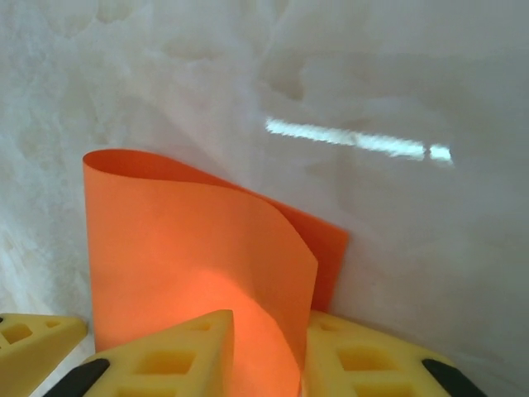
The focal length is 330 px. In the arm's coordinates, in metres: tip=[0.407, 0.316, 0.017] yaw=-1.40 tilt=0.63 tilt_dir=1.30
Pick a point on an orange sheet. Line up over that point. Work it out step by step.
Orange sheet: at (186, 244)
Going straight down, the gripper lands at: (276, 316)
Gap right in the picture ≈ -0.035 m
Gap up in the picture ≈ 0.017 m
Picture right, in the arm's axes = (cos(yaw), sin(yaw)) = (cos(-1.40), sin(-1.40)) = (0.170, -0.985)
Picture up, in the arm's axes = (-sin(yaw), cos(yaw)) = (0.985, 0.170)
Move = gap right · picture right + gap up · picture up = -0.035 · (0.170, -0.985) + 0.017 · (0.985, 0.170) = (0.011, 0.037) m
New position = tip + move = (0.407, 0.316) + (0.011, 0.037) = (0.418, 0.353) m
Distance to move = √(0.011² + 0.037²) = 0.039 m
Lined up already (within 0.02 m)? 0.039 ≥ 0.02, so no
